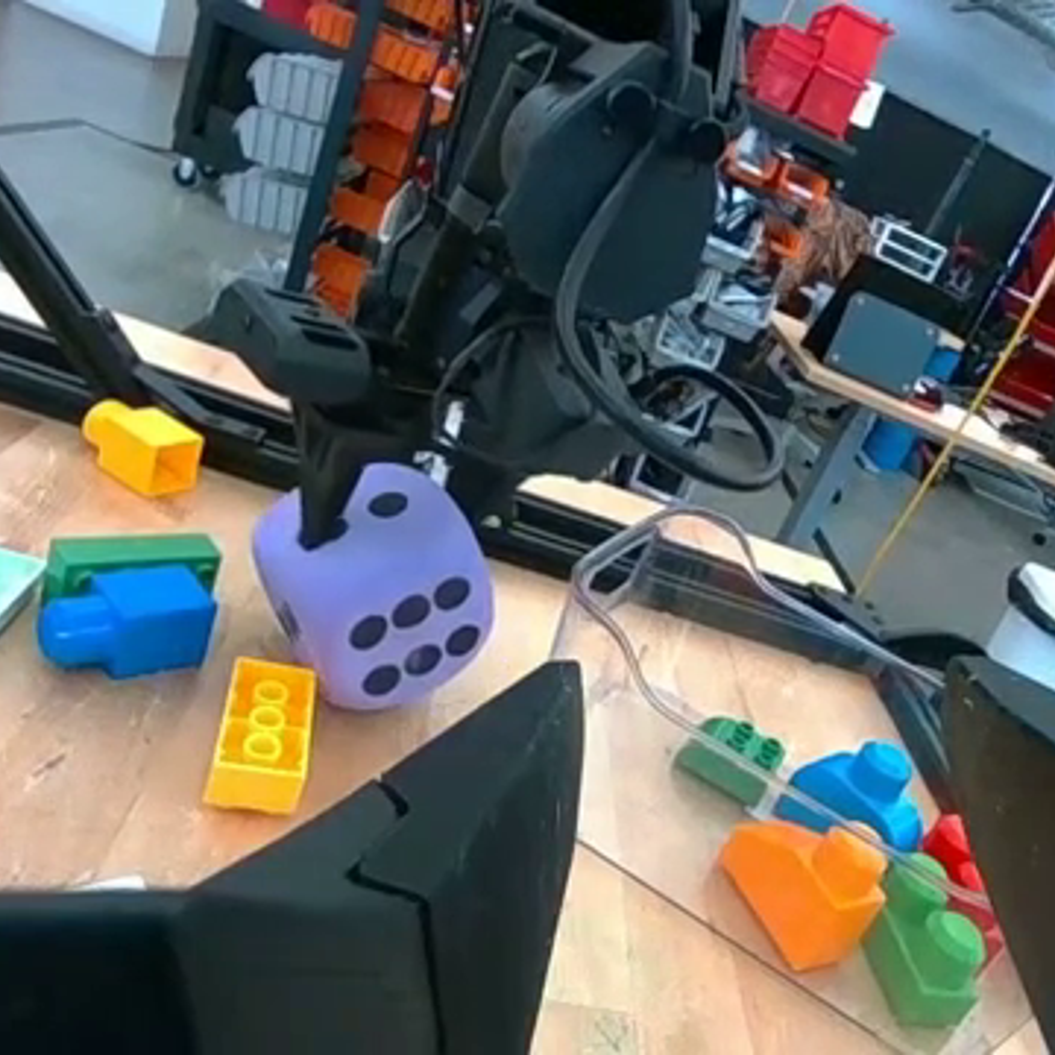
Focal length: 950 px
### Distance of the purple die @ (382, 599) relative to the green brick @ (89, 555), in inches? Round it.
5 in

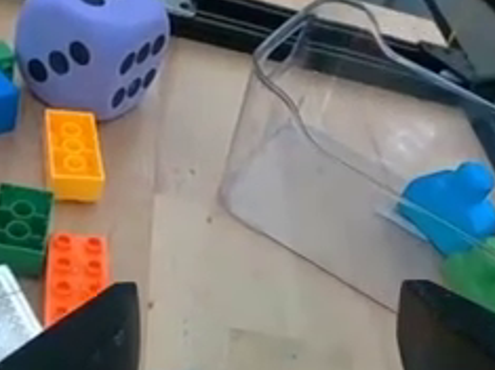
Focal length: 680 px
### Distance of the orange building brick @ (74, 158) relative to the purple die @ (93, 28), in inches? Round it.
3 in

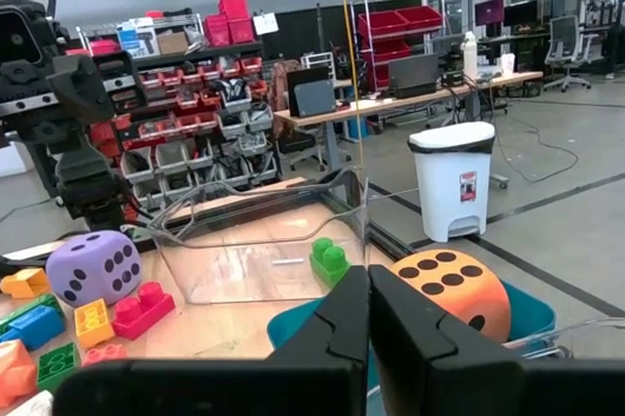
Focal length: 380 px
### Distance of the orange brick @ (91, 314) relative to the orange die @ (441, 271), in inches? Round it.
16 in

